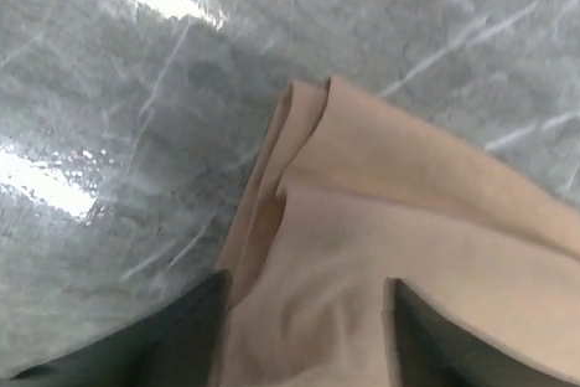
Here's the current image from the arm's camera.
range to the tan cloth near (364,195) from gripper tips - 5.4 cm
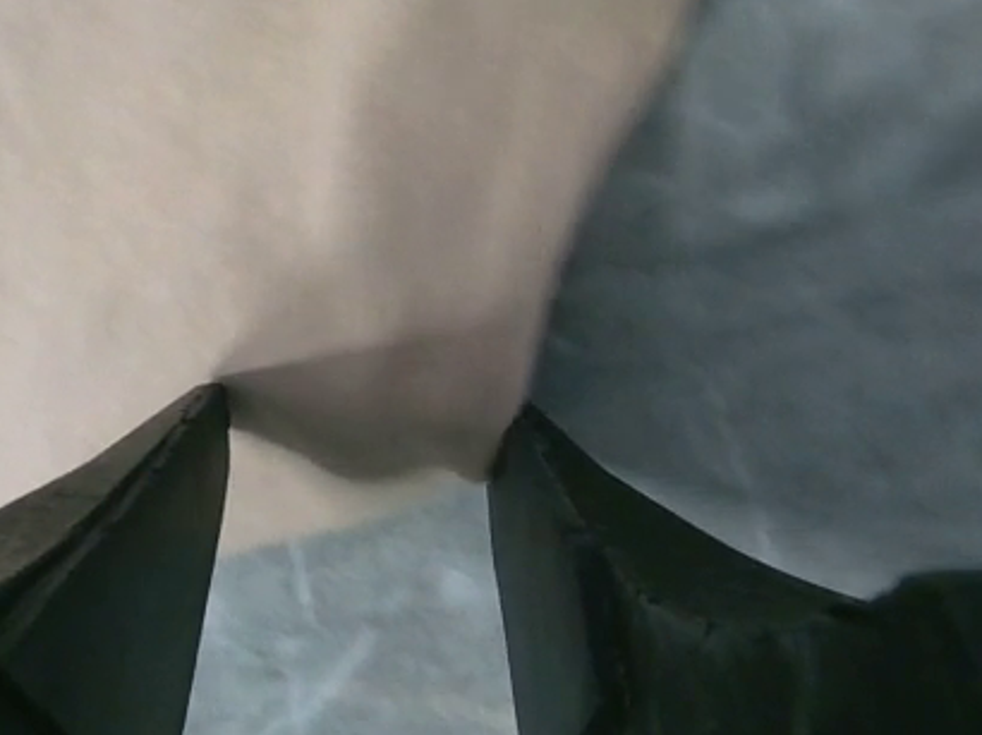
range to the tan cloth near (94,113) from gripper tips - 6.7 cm
